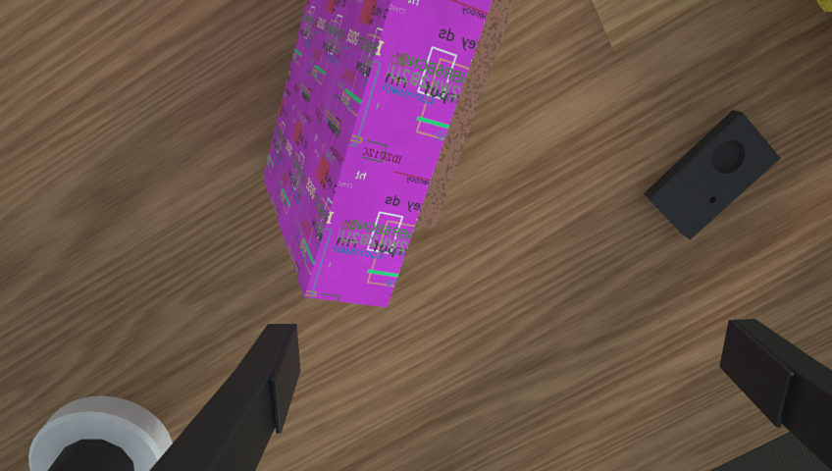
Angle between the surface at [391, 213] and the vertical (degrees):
73°
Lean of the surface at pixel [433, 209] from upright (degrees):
90°
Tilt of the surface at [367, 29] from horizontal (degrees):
73°
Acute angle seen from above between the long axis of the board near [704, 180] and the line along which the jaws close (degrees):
47°
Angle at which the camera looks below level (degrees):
70°
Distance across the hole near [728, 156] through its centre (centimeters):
2.1 cm
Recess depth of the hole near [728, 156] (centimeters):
0.7 cm
